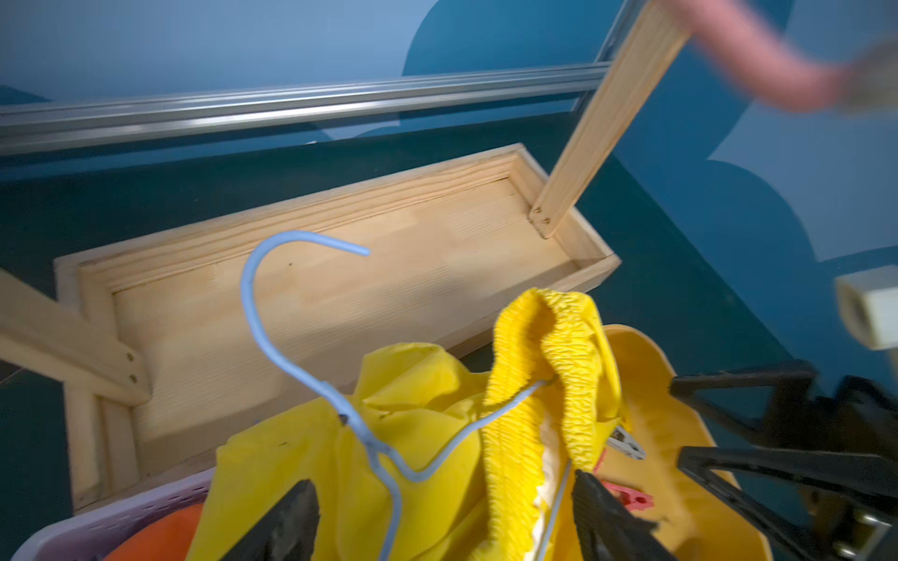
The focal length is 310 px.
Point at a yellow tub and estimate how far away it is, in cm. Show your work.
Pixel: (699, 530)
Edges: (614, 482), (708, 432)
Size in the image = sqrt((708 - 614)^2 + (482 - 432)^2) = 106 px
Physical size: about 10.3 cm
Depth = focal length * physical size / size in the image = 310 * 10.3 / 106 = 30.1 cm
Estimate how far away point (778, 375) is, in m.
0.210
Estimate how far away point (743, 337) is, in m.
0.460
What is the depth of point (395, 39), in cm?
42.8
